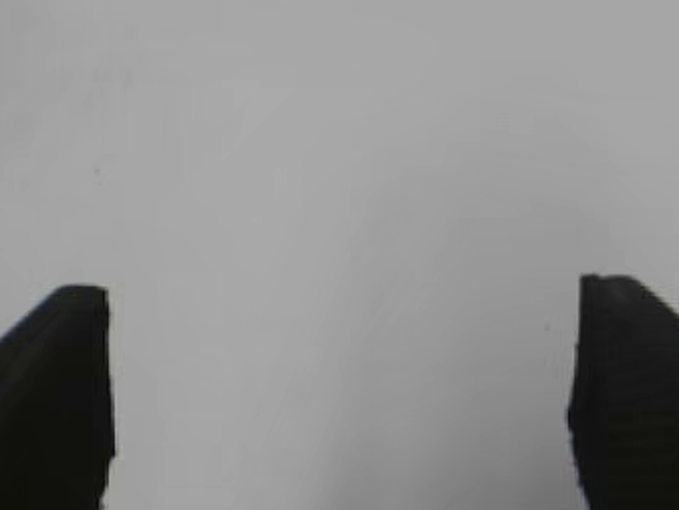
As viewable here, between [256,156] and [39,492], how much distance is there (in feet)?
1.081

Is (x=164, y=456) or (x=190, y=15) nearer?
(x=164, y=456)

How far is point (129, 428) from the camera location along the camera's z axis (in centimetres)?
36.7

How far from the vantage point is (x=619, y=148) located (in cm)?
41.9

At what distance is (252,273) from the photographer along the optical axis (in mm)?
395

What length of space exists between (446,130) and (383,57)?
0.049 m

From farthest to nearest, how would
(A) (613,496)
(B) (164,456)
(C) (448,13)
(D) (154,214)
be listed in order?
(C) (448,13)
(D) (154,214)
(B) (164,456)
(A) (613,496)

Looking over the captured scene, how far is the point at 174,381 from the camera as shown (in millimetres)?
375

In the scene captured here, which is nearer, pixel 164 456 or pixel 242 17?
pixel 164 456

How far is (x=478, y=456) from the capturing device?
35.8 cm

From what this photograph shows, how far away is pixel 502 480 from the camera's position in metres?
0.354

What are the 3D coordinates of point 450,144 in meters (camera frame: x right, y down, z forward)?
(0.048, -0.048, 0.422)

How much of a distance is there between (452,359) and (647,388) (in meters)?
0.280

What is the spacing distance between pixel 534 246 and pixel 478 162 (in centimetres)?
4.6

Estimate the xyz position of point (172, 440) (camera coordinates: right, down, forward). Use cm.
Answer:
(-6.0, 6.6, 36.5)

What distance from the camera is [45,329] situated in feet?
0.342

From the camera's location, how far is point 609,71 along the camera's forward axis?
1.438ft

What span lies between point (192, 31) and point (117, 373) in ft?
0.555

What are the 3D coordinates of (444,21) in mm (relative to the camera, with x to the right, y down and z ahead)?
(49, -110, 455)

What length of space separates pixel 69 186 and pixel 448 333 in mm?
170

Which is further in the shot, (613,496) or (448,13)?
(448,13)

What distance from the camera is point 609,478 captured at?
0.362ft

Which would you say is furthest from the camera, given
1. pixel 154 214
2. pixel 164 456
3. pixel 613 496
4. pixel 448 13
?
pixel 448 13
